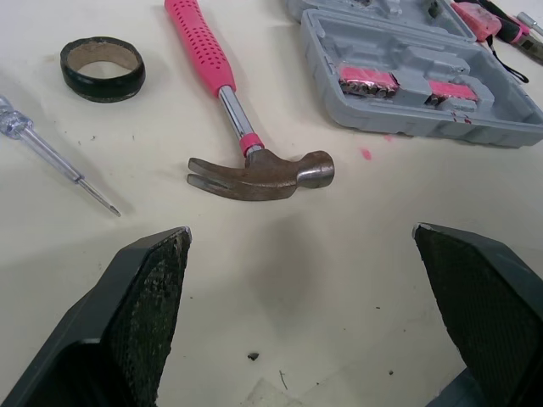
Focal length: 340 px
Operator: Distance of the spot at pixel (306,137) from the lens, in centimeters? Leave out the unit.
Robot: 19.1
Operator: Is the distance from the camera to the spot at pixel (69,154) smaller than the distance from the camera to the spot at pixel (428,236)?
Robot: No.
Operator: Estimate how far from the lens the spot at pixel (26,129) is. [centimeters] Leave out the unit.
Robot: 14.0
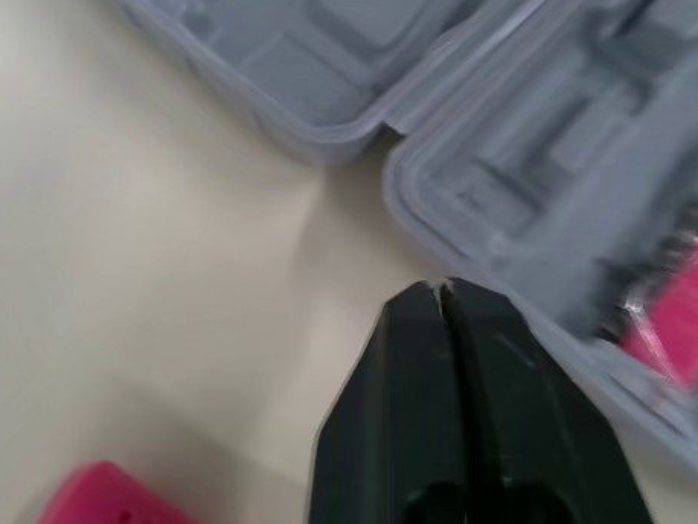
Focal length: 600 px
Operator: Distance of the spot at pixel (262,320) from the lens, in centimeters? Leave out the unit.
Robot: 14.7
Operator: Estimate how far from the lens the spot at pixel (122,506) is. [centimeters] Leave out the unit.
Robot: 12.4
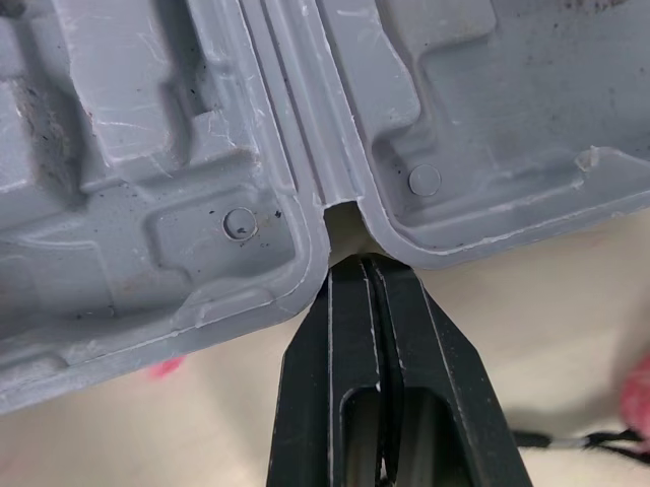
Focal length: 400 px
Operator: Distance of the spot at pixel (254,102) from the lens, in centimeters? Leave out the unit.
Robot: 8.4
Operator: Estimate how far from the lens the spot at pixel (105,423) is. [centimeters] Leave out the unit.
Robot: 10.1
